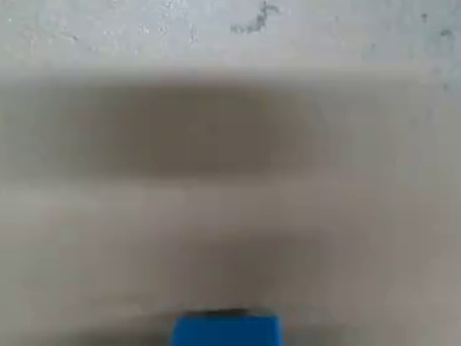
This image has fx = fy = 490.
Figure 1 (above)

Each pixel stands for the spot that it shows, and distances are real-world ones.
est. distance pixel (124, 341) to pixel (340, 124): 10.6 cm.
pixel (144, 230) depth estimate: 16.1 cm.
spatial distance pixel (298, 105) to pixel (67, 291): 9.8 cm.
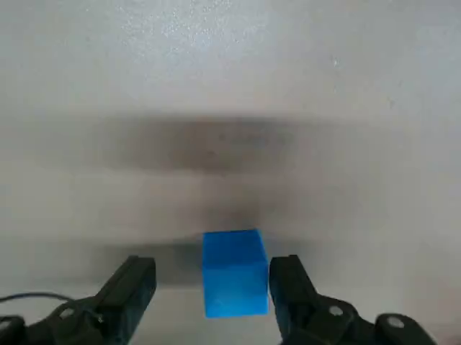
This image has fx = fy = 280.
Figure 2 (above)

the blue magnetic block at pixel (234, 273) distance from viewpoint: 14.2 cm.
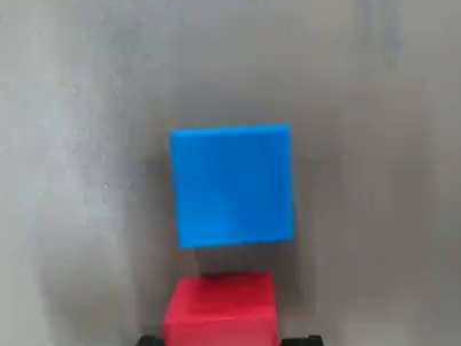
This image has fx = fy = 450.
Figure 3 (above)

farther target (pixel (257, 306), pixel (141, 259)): Pixel (141, 259).
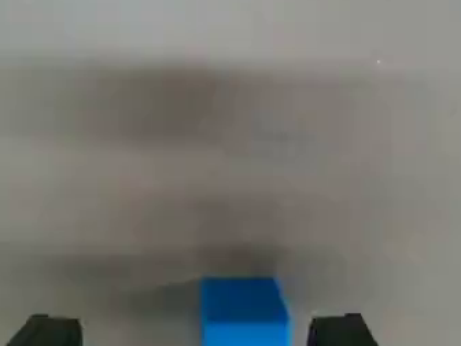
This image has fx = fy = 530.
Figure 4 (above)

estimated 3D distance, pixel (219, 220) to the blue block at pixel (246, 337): 5.0 cm.
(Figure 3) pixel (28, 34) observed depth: 15.6 cm.
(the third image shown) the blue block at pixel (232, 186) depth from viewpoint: 12.9 cm.
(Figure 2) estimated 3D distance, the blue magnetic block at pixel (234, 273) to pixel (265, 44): 11.8 cm.
